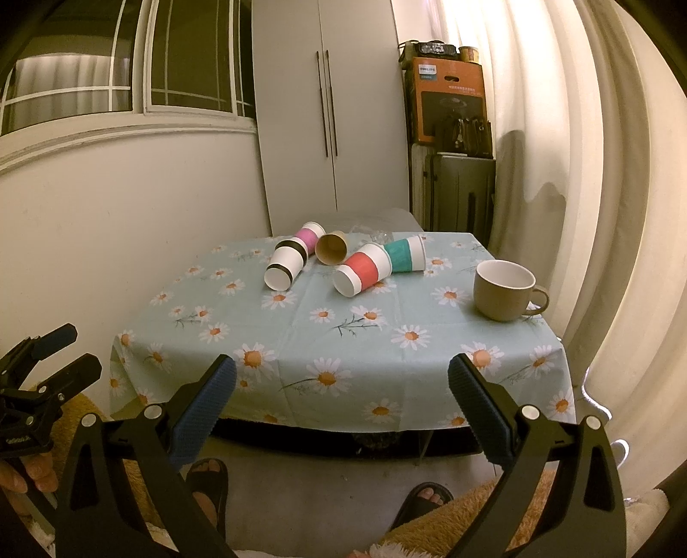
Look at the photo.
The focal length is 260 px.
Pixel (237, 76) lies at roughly 123.8 centimetres from the camera.
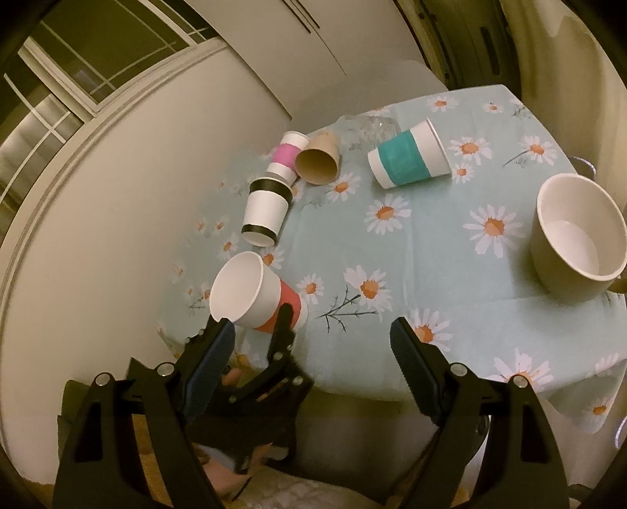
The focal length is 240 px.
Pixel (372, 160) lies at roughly 26.5 centimetres from the camera.
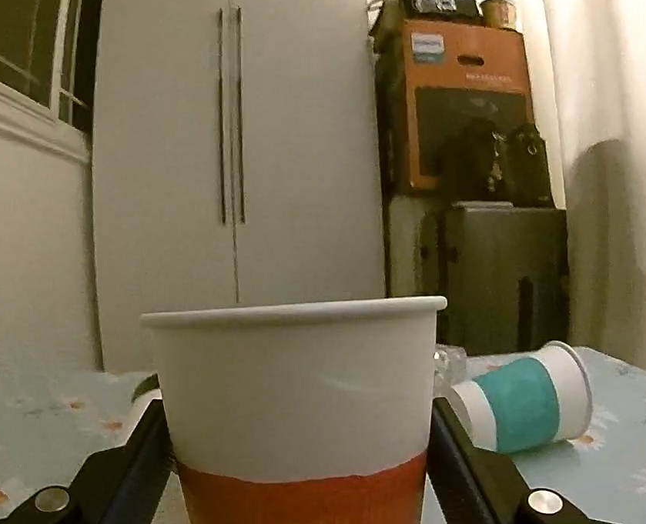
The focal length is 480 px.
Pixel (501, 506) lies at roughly 7.4 centimetres from the camera.
